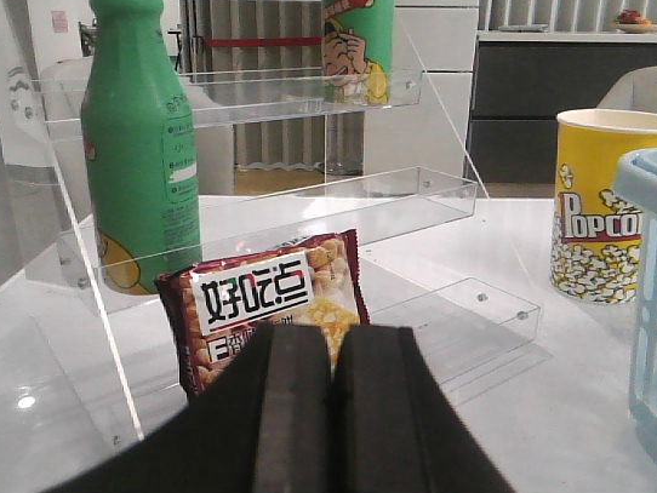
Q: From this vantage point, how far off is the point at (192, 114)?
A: About 37.1 cm.
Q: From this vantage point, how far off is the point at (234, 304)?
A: About 36.3 cm.
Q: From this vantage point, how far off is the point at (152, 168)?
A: About 35.7 cm.
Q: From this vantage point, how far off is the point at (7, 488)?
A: About 36.6 cm.
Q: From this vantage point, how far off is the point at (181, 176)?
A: About 36.9 cm.
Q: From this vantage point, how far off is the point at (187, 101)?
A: About 36.9 cm.
